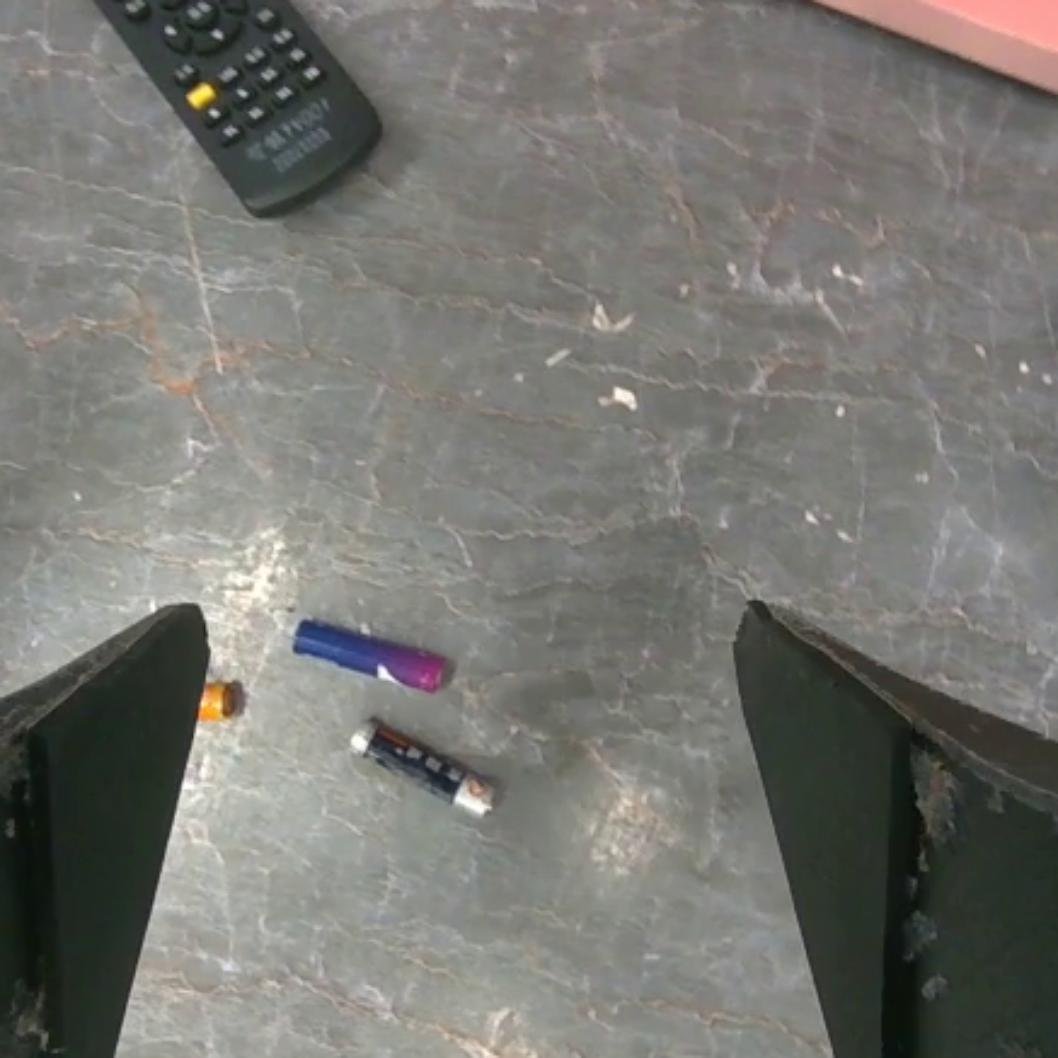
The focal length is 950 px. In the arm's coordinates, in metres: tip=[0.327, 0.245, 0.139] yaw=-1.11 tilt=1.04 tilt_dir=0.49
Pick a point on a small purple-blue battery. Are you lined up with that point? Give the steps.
Small purple-blue battery: at (369, 654)
Going straight down, the gripper lands at: (493, 641)
Gap right in the image ≈ -0.035 m
Gap up in the image ≈ -0.004 m
Image right, in the arm's axes = (cos(yaw), sin(yaw)) = (cos(-1.11), sin(-1.11)) = (0.445, -0.896)
Image up, in the arm's axes = (-sin(yaw), cos(yaw)) = (0.896, 0.445)
Move = gap right · image right + gap up · image up = -0.035 · (0.445, -0.896) + (-0.004) · (0.896, 0.445) = (-0.019, 0.030) m
New position = tip + move = (0.327, 0.245) + (-0.019, 0.030) = (0.308, 0.275) m
Length of the move = √((-0.019)² + 0.030²) = 0.036 m
Lined up (within 0.02 m)? 0.036 ≥ 0.02, so no
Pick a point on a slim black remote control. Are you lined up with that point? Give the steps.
Slim black remote control: at (250, 78)
Going straight down, the gripper lands at: (493, 641)
Gap right in the image ≈ -0.068 m
Gap up in the image ≈ 0.163 m
Image right, in the arm's axes = (cos(yaw), sin(yaw)) = (cos(-1.11), sin(-1.11)) = (0.445, -0.896)
Image up, in the arm's axes = (-sin(yaw), cos(yaw)) = (0.896, 0.445)
Move = gap right · image right + gap up · image up = -0.068 · (0.445, -0.896) + 0.163 · (0.896, 0.445) = (0.116, 0.133) m
New position = tip + move = (0.327, 0.245) + (0.116, 0.133) = (0.443, 0.378) m
Length of the move = √(0.116² + 0.133²) = 0.176 m
Lined up (within 0.02 m)? 0.176 ≥ 0.02, so no
